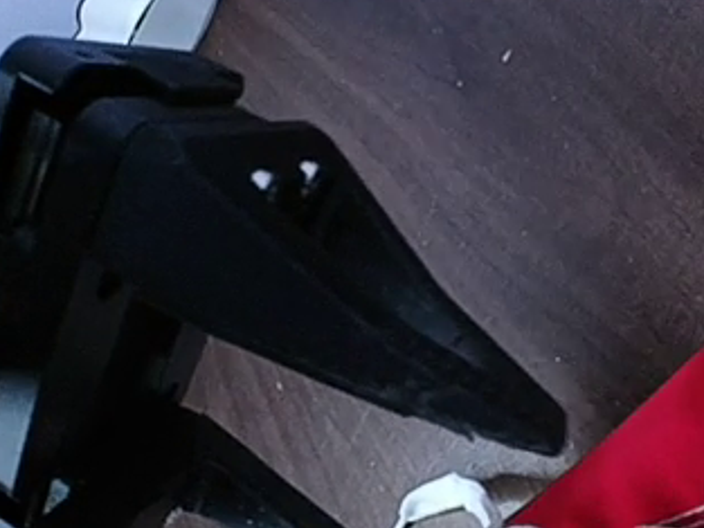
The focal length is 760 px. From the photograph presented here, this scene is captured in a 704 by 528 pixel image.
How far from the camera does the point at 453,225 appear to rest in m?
0.25

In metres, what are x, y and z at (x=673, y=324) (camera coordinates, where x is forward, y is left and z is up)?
(0.187, -0.084, -0.016)

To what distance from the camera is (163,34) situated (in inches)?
16.07

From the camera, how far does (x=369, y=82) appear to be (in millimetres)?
303

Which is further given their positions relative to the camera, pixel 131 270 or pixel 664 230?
pixel 664 230

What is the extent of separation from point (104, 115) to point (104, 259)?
20mm

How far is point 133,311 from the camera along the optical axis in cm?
14.4

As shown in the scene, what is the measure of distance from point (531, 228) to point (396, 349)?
0.432 feet

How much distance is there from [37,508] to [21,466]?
19 millimetres

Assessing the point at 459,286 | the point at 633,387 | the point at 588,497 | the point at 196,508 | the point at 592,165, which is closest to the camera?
the point at 588,497

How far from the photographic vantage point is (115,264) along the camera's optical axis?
105mm

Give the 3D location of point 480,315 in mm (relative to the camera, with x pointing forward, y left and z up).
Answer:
(237, -40, -16)

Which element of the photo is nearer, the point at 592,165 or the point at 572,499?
the point at 572,499

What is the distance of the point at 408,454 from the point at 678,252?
11.0 centimetres

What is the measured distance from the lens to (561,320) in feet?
0.70

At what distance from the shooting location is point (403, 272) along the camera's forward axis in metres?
0.14

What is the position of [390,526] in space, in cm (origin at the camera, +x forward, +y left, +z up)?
(24.5, -1.3, -8.8)

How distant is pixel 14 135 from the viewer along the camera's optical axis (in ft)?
0.36

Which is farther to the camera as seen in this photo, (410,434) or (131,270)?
(410,434)

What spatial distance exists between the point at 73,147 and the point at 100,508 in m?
0.07

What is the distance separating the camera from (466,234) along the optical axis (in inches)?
9.76

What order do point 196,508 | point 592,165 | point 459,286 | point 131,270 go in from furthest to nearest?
point 459,286 → point 592,165 → point 196,508 → point 131,270

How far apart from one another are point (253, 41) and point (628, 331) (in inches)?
10.30
